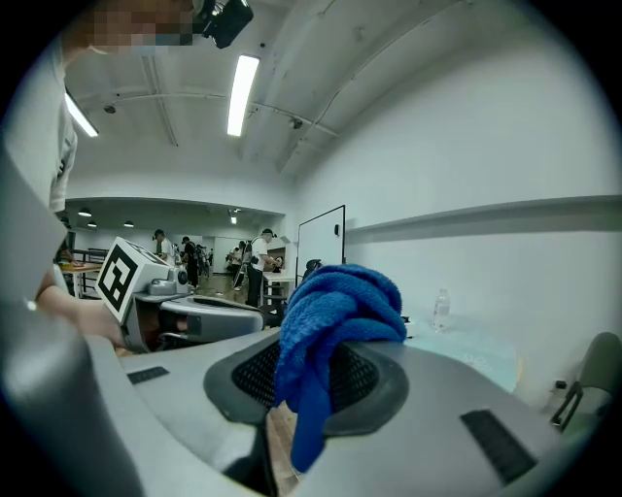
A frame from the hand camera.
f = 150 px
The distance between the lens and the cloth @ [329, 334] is 7.9 cm.
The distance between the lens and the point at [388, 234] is 136.1 cm.
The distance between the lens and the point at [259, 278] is 251.8 cm.
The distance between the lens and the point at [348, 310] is 7.9 cm.
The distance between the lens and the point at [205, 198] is 241.8 cm.
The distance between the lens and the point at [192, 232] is 427.3 cm.
